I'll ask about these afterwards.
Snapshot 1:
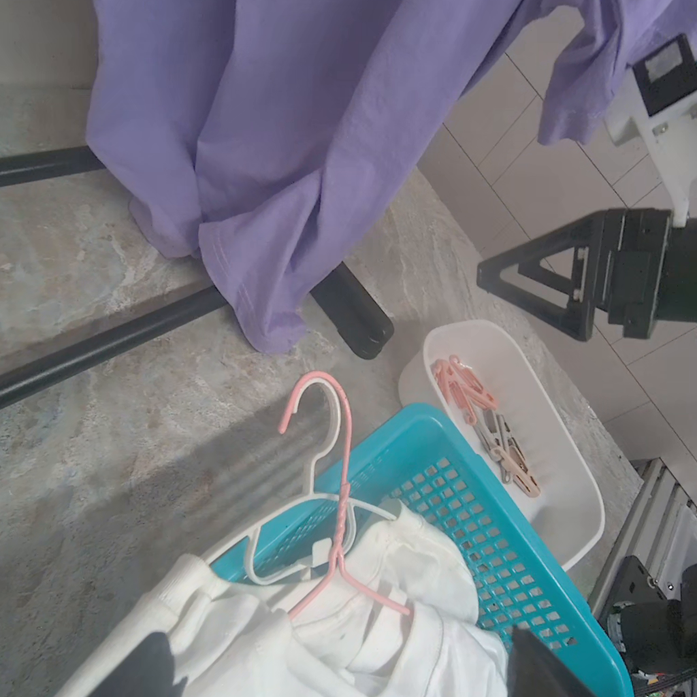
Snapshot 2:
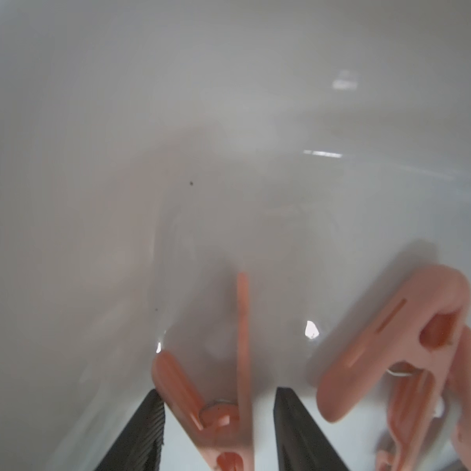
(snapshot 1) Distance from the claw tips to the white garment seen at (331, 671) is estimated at seventeen centimetres.
